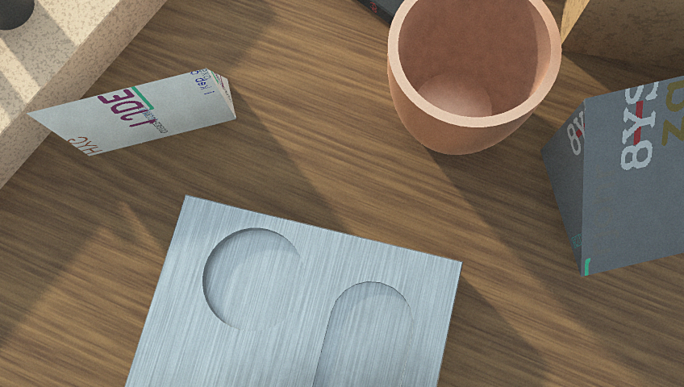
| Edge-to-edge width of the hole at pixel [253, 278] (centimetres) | 4.0 |
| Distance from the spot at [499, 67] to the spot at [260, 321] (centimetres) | 14.4 |
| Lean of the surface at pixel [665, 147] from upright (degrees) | 44 |
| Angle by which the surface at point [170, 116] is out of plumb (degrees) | 0 |
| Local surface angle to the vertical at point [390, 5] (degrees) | 90 |
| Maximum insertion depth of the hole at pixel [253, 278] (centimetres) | 0.5 |
